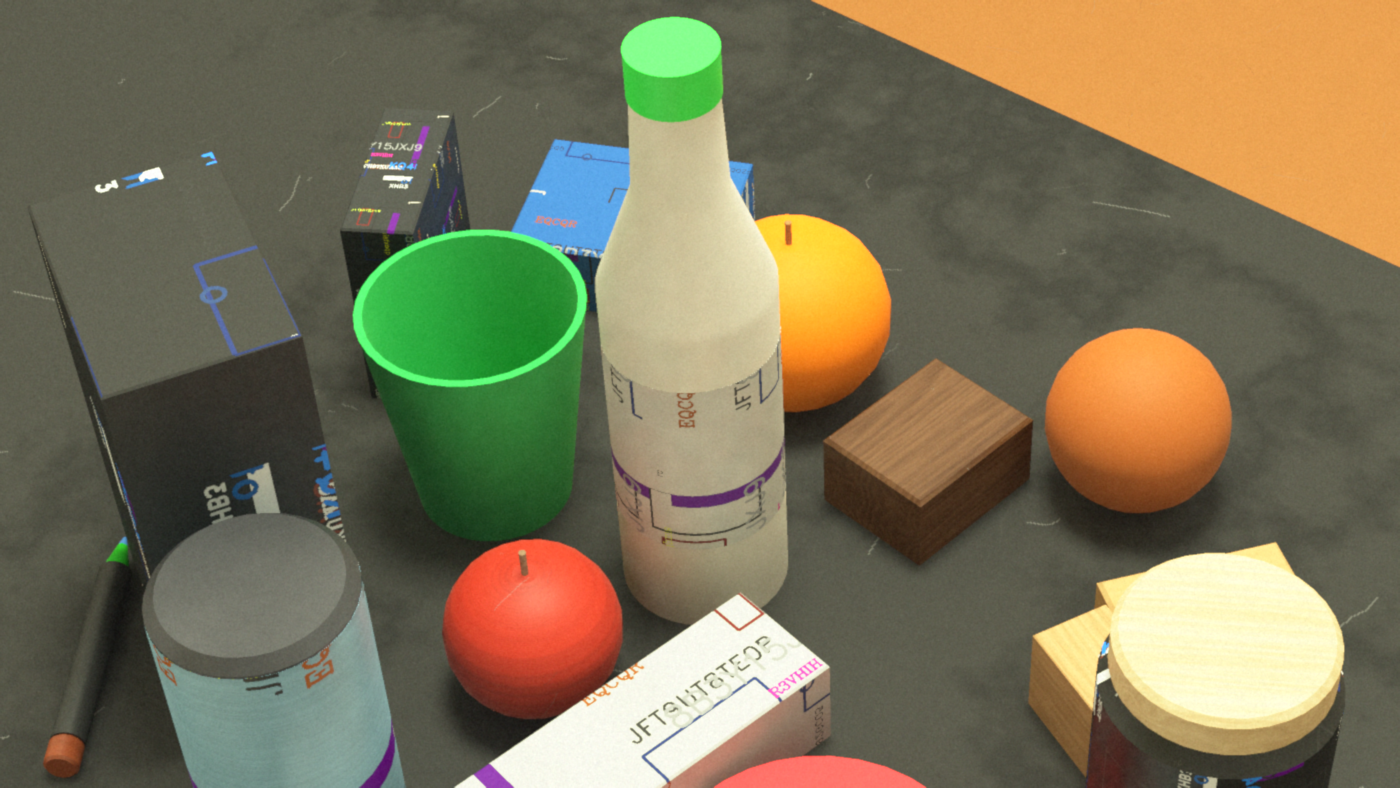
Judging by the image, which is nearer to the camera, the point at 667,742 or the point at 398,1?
the point at 667,742

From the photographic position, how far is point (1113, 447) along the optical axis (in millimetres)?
891

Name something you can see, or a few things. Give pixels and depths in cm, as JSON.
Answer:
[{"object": "cup", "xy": [473, 329], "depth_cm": 94.7}, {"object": "ball", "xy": [1138, 420], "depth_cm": 88.8}]

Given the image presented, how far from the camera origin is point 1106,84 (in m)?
2.27

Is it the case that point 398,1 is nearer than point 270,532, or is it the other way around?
point 270,532

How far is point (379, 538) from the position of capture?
0.94 metres

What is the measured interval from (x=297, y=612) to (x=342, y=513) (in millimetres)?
199

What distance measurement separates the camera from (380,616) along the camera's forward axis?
36.00 inches

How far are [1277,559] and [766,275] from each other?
208 millimetres

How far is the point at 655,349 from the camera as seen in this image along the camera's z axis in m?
0.81

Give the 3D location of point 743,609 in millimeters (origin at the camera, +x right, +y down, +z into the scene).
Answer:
(15, 73, 859)

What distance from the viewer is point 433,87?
1140mm

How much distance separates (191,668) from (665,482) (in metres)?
0.18

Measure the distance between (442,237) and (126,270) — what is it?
15.5cm

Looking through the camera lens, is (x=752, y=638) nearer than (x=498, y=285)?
Yes

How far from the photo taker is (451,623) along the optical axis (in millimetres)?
854

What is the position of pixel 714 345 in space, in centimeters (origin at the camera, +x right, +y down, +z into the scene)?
(0.5, -1.5, 81.1)

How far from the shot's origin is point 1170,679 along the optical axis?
0.68m
